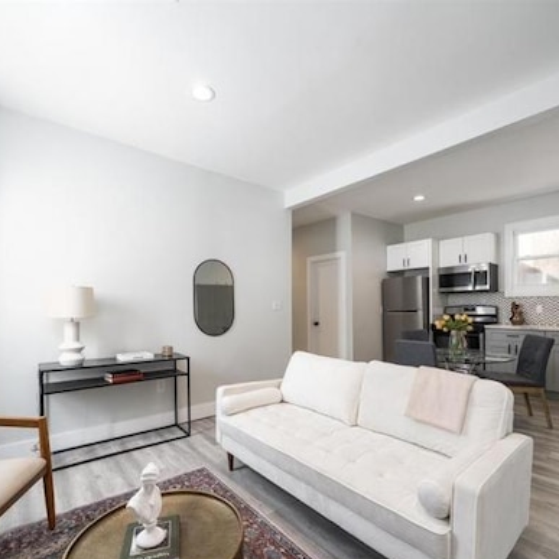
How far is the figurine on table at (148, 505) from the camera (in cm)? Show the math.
Edges: (146, 465), (155, 547)
Physical span ≈ 28.3 cm
Span in the image = √((155 − 146)² + (547 − 465)²) = 82 px
Focal length ≈ 330 px
Distance from the camera = focal length × physical span / span in the image = 330 × 28.3 / 82 = 113.9 cm
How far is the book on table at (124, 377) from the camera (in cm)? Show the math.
Edges: (104, 379), (143, 374)
Physical span ≈ 33.9 cm
Span in the image = √((143 − 104)² + (379 − 374)²) = 39 px
Distance from the camera = focal length × physical span / span in the image = 330 × 33.9 / 39 = 286.8 cm
